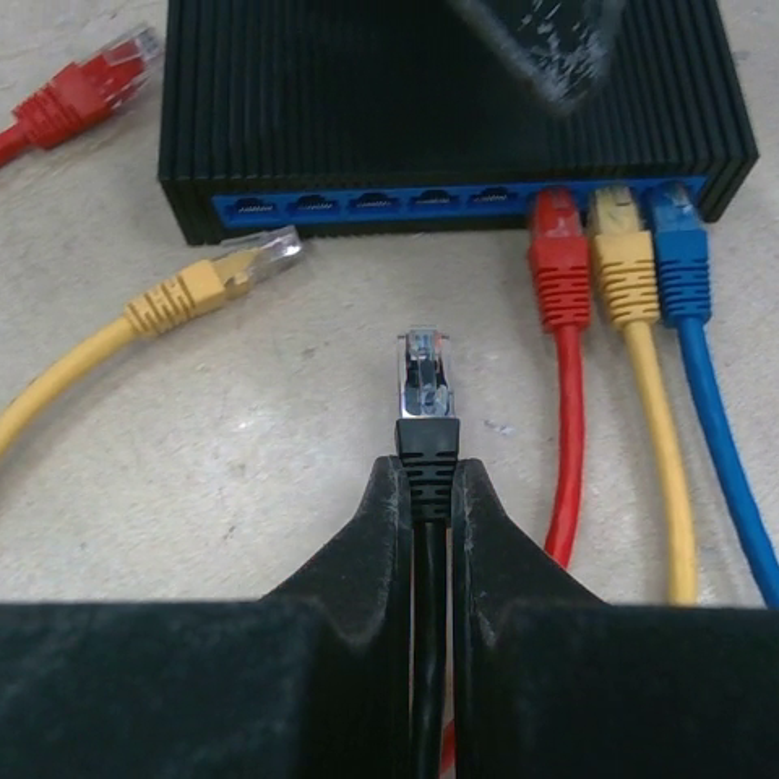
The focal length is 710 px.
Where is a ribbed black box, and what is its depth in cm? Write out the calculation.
Location: (340, 96)
Endpoints: (163, 121), (747, 121)
Size in pixels = 747 − 163 = 584 px
Physical size ≈ 13.7 cm
Distance = focal length × physical size / size in pixels = 710 × 13.7 / 584 = 16.7 cm
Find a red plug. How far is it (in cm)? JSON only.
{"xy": [96, 85], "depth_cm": 18.2}
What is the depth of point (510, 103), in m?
0.17
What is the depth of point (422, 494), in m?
0.12
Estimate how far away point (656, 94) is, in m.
0.17
